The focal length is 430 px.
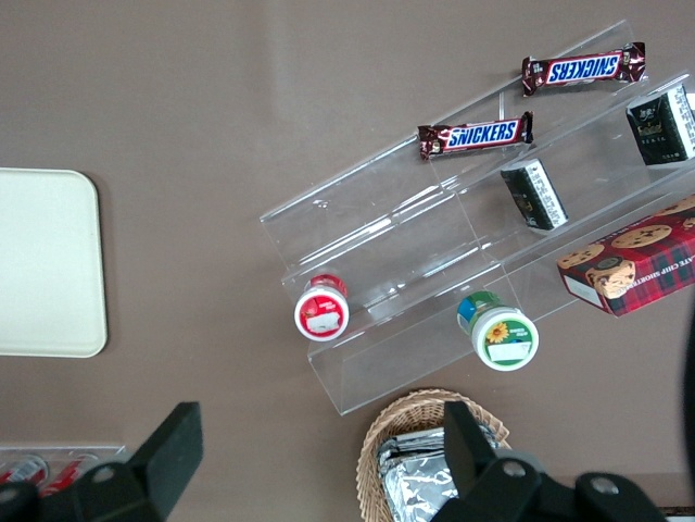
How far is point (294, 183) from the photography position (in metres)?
0.57

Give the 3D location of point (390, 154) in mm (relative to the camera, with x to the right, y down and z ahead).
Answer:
(47, -133, 559)

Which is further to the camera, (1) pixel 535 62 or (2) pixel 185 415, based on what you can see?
(1) pixel 535 62

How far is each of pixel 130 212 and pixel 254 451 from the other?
1.245 ft

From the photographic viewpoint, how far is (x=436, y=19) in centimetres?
53.7

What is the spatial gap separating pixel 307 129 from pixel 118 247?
299mm

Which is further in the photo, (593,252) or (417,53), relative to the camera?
(417,53)

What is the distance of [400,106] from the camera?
554mm

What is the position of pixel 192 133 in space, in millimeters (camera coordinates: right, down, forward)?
(-208, -160, 557)

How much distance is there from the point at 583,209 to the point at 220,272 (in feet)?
1.61

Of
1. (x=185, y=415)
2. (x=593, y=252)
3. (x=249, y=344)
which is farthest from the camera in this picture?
(x=249, y=344)

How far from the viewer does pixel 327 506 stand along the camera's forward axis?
64.5 centimetres

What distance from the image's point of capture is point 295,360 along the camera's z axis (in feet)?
2.00

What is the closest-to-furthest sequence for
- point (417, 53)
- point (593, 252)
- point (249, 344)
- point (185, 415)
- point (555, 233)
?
point (185, 415)
point (593, 252)
point (555, 233)
point (417, 53)
point (249, 344)

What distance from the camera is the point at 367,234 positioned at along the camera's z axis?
0.57m

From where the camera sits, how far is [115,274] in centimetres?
58.8

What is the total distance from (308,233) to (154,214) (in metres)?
0.21

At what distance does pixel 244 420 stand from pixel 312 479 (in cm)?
13.4

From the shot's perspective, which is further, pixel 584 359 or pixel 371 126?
pixel 584 359

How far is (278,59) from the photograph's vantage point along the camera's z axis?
21.40 inches

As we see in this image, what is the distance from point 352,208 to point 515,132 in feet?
0.71

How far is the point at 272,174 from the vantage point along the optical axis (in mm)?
566

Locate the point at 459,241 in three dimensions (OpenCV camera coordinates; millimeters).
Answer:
(143, -21, 583)
